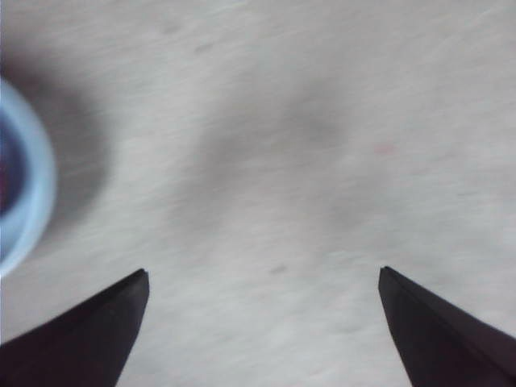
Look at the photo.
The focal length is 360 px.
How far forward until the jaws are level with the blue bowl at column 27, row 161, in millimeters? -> 89 millimeters.
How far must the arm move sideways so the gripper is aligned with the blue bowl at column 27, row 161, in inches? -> Left 5.1 inches.
